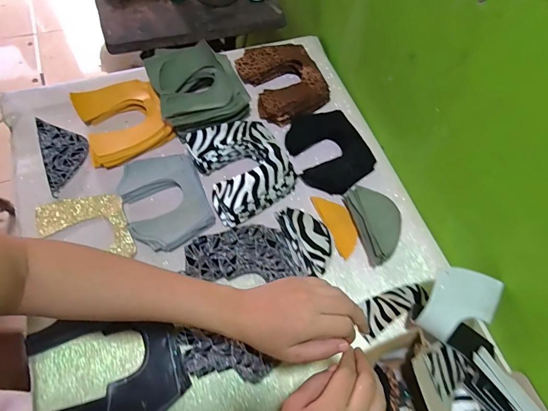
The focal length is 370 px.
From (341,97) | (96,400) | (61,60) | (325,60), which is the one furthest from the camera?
(61,60)

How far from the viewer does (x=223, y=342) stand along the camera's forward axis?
477 millimetres

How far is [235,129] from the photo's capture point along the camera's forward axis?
1.977 ft

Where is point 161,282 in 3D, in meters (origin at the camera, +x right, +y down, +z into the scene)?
(-0.106, 0.073, 0.347)

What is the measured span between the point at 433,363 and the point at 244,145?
0.412 meters

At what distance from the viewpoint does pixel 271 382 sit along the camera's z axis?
474 mm

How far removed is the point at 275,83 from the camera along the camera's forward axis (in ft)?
2.385

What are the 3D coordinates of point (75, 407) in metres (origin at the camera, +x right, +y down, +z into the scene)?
(-0.240, 0.245, 0.445)

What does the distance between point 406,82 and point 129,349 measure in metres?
0.552

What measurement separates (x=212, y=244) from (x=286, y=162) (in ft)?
0.574

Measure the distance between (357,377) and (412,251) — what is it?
0.303 metres

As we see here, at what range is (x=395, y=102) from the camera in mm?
616

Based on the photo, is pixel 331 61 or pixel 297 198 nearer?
pixel 297 198

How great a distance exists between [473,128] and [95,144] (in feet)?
1.876

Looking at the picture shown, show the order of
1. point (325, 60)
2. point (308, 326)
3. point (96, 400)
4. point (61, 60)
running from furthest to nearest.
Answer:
point (61, 60)
point (325, 60)
point (96, 400)
point (308, 326)

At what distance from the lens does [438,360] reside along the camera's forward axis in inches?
17.69

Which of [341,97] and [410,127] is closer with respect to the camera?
[410,127]

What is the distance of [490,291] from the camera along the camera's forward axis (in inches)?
18.54

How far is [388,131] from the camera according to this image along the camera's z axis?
670 mm

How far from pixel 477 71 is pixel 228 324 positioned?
0.405 m

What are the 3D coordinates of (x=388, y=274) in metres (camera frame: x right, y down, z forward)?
(0.175, 0.105, 0.560)

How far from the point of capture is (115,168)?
1.982 feet
